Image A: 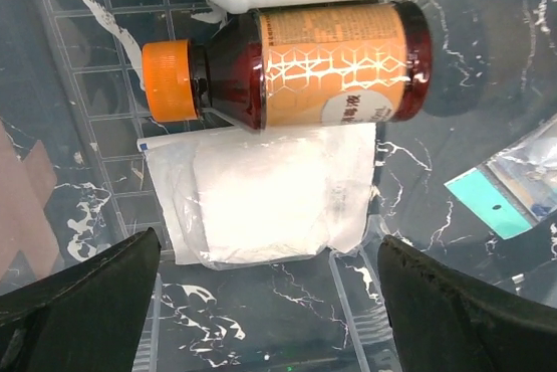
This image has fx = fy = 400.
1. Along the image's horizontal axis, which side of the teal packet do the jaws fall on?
left
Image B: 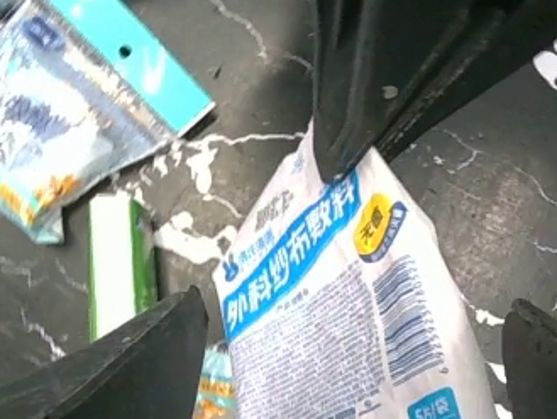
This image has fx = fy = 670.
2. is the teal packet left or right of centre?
left
